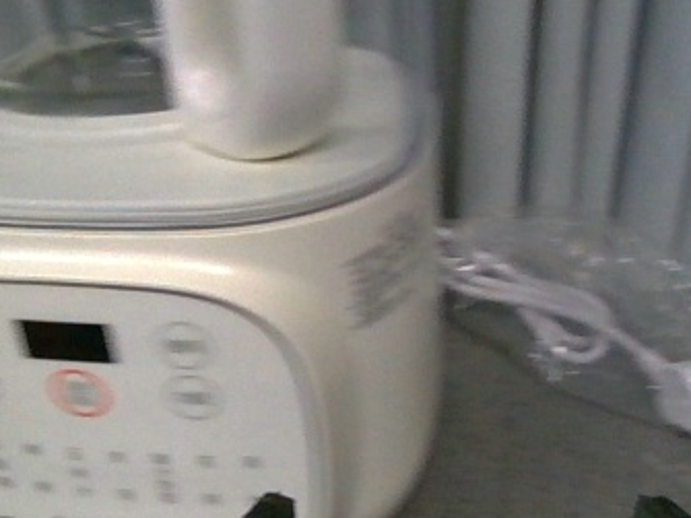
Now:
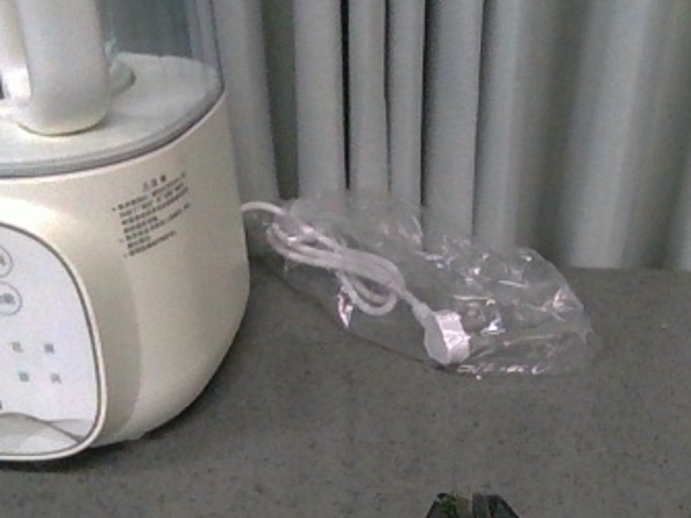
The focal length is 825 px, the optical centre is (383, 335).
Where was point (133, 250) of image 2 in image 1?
[364, 320]
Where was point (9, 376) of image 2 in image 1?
[192, 499]
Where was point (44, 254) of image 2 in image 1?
[257, 338]
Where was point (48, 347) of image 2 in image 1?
[251, 461]
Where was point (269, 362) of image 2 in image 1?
[466, 432]
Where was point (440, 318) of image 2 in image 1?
[690, 375]
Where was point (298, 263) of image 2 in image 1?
[475, 299]
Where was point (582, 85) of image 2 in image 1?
out of view
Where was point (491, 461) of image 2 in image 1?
out of view
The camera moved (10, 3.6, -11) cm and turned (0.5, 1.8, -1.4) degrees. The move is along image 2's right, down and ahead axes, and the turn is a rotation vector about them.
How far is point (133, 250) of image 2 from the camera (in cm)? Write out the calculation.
Same point in image 1: (364, 320)
Lens distortion: small
Corrected for the turn = (364, 320) rotated by (-0.5, -1.8, 1.4) degrees = (338, 326)
Disparity in x = 338 - 133 = 205 px
Pixels from centre = 338 - 383 = -45 px
Depth = (focal length * move right - pixels from centre * move ahead) / disparity = (825 * 10 - (-45) * (-11)) / 205 = (8250 - 495) / 205 = 7755 / 205 = 37.8 cm
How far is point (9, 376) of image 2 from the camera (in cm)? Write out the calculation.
Same point in image 1: (192, 499)
Lens distortion: small
Corrected for the turn = (192, 499) rotated by (-0.5, -1.8, 1.4) degrees = (160, 503)
Disparity in x = 160 - 9 = 151 px
Pixels from centre = 160 - 383 = -223 px
Depth = (focal length * move right - pixels from centre * move ahead) / disparity = (825 * 10 - (-223) * (-11)) / 151 = (8250 - 2453) / 151 = 5797 / 151 = 38.4 cm
